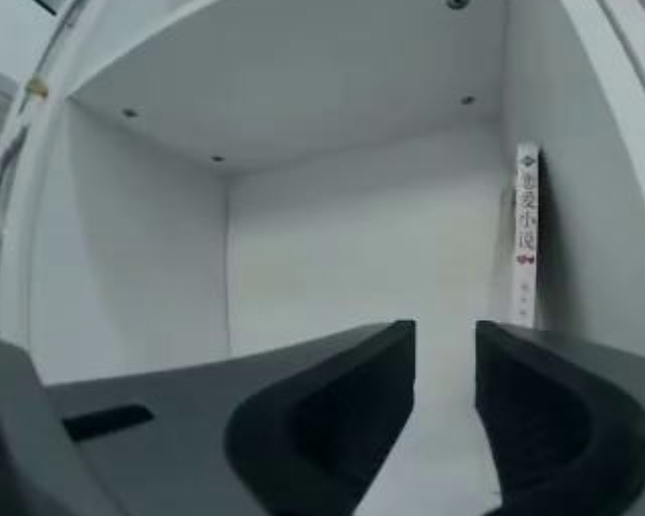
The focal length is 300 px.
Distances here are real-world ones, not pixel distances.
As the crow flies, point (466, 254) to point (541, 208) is 129 mm.
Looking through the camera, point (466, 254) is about 299 mm away.
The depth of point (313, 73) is 231 mm.
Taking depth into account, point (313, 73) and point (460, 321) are 279 mm apart.
